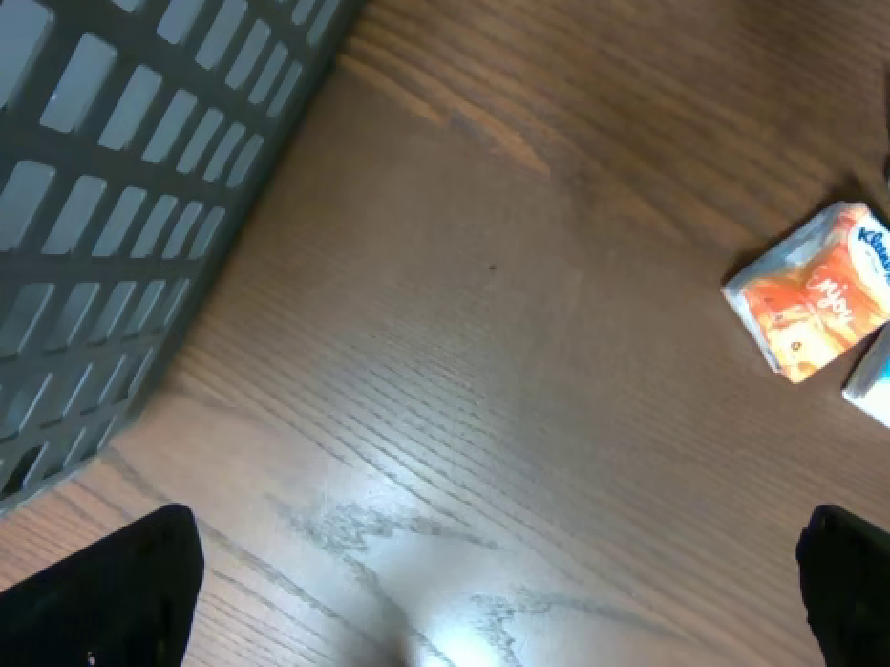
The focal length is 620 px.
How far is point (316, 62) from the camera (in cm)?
28.7
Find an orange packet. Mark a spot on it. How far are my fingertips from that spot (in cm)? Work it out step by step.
Where the fingertips would meet: pixel (487, 544), depth ≈ 9.5 cm
Orange packet: pixel (835, 281), depth ≈ 27.1 cm
Forward = object depth − fingertip depth = 27.1 − 9.5 = 17.6 cm
Right of the fingertips ≈ 15.2 cm
Down from the fingertips ≈ -5.3 cm
Distance = √(forward² + right² + down²) = √(17.6² + 15.2² + (-5.3)²) = 23.9 cm
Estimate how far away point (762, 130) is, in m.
0.30
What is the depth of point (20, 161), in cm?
15.2
